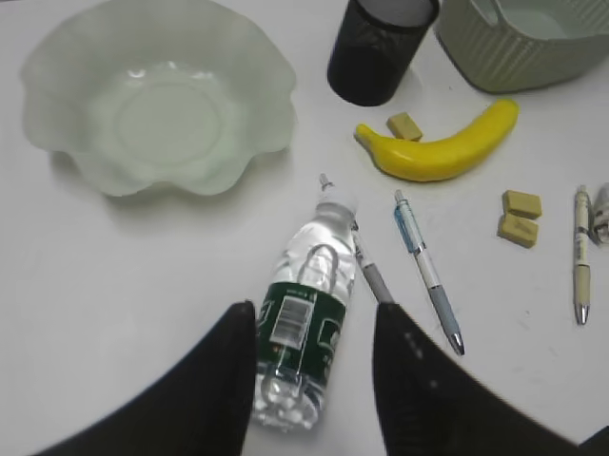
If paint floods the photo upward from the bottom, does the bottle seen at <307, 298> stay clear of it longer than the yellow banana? no
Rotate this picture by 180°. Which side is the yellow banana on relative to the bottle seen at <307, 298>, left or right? left
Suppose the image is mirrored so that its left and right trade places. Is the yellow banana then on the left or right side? left
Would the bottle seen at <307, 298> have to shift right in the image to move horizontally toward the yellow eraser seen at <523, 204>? yes
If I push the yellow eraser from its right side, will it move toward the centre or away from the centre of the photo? toward the centre
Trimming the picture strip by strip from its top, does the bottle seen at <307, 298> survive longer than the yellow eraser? yes
